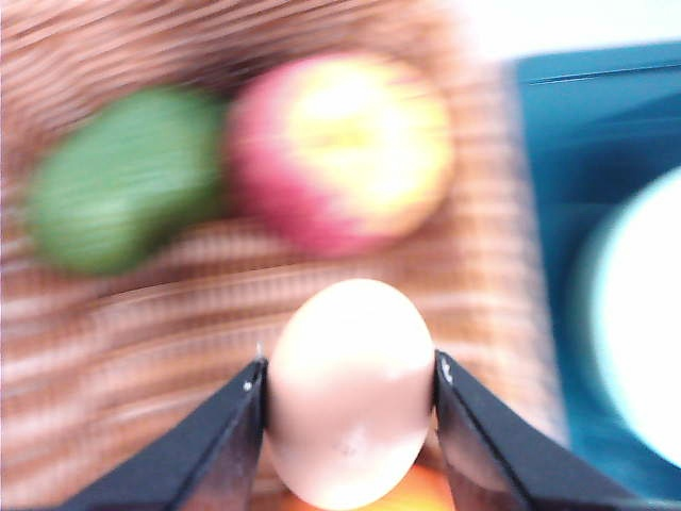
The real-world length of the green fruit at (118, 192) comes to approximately 7.8cm.
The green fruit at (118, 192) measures 5.0cm across.
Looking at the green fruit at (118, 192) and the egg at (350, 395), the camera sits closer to the egg.
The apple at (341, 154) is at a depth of 15.5cm.
